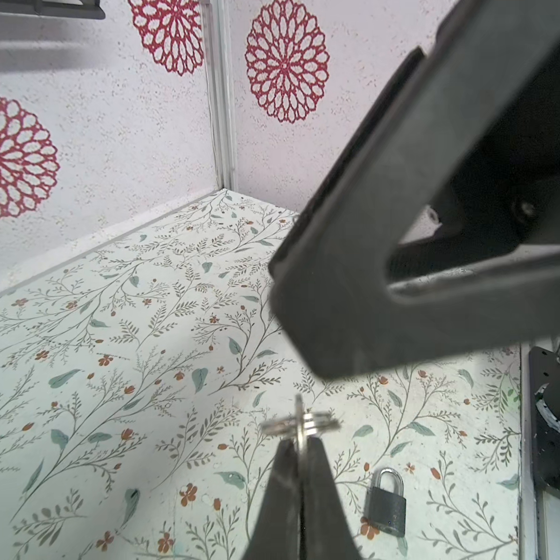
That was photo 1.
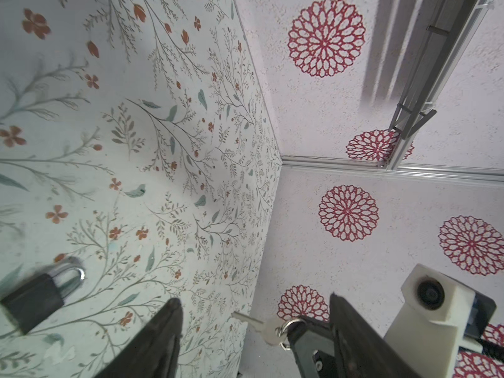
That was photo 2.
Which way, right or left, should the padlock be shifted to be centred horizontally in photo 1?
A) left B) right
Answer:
A
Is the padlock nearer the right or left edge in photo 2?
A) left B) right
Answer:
A
